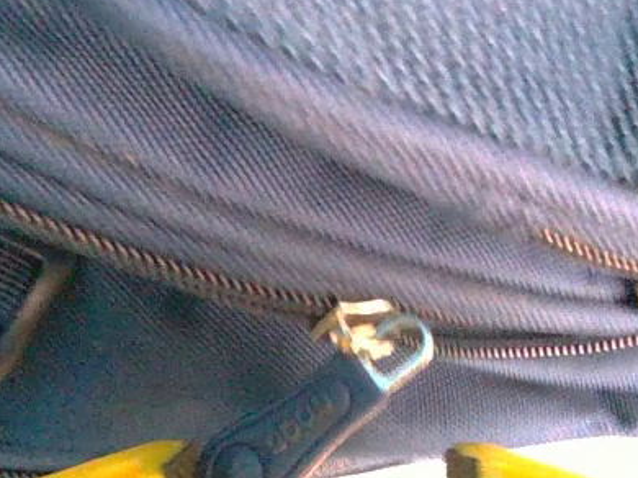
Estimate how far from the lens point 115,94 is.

74 millimeters

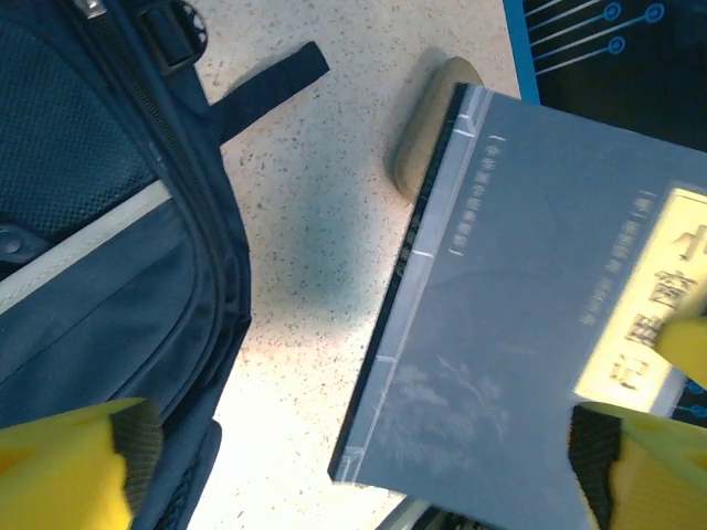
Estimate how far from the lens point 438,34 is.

426 millimeters

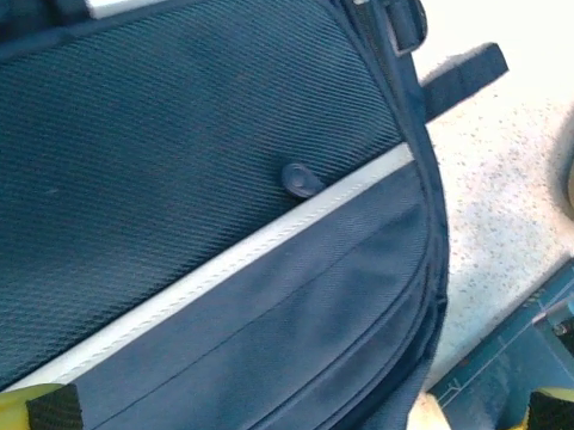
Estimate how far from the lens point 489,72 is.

351 millimeters

